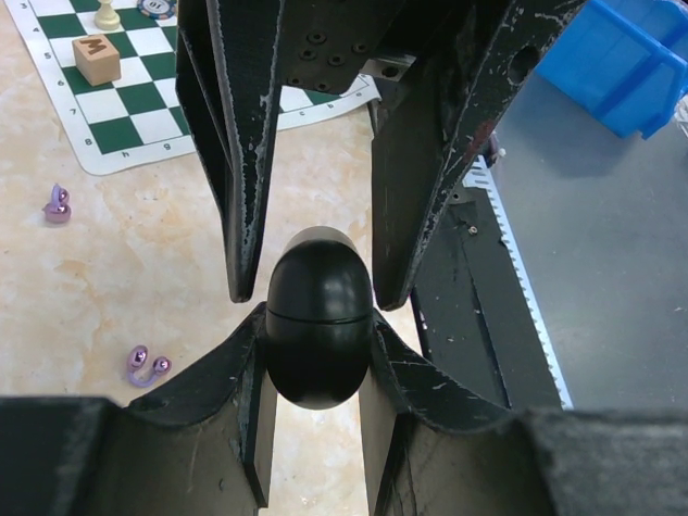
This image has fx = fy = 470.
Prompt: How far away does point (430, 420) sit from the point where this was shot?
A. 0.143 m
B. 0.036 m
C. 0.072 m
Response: C

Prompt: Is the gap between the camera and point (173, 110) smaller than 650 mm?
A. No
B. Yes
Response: B

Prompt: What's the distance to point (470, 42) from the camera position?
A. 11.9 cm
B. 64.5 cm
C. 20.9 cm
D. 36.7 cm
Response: A

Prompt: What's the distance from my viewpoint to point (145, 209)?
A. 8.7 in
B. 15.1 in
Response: B

